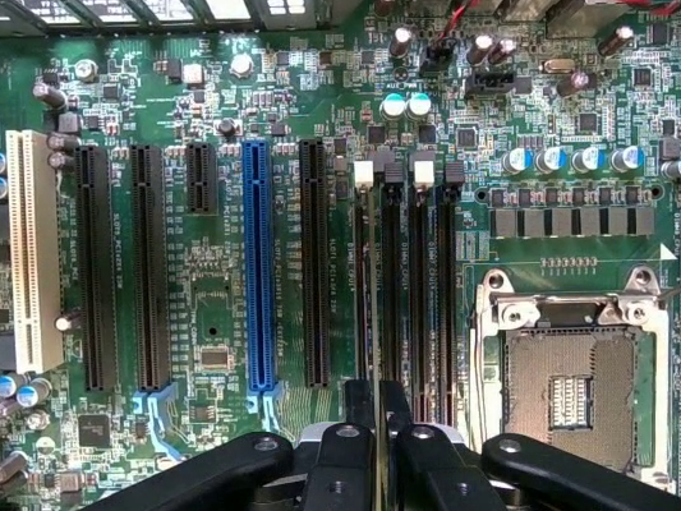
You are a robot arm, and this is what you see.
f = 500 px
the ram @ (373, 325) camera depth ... 18.3 centimetres
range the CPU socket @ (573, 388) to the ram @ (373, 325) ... 8.1 centimetres
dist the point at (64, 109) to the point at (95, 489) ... 14.7 centimetres
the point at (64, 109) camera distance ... 18.6 centimetres
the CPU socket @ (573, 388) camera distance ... 19.1 centimetres
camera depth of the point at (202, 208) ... 18.2 centimetres
